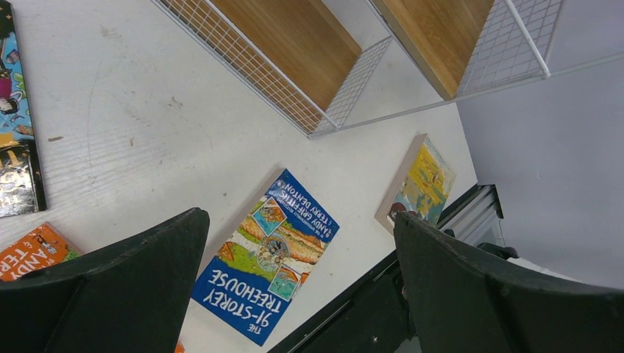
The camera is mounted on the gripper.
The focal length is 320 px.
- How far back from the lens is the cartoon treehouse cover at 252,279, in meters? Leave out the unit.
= 0.402
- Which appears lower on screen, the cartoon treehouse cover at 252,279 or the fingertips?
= the cartoon treehouse cover at 252,279
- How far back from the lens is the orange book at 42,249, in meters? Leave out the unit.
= 0.290
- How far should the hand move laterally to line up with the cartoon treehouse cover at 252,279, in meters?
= left by 0.068
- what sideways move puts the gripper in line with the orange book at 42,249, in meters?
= left by 0.243
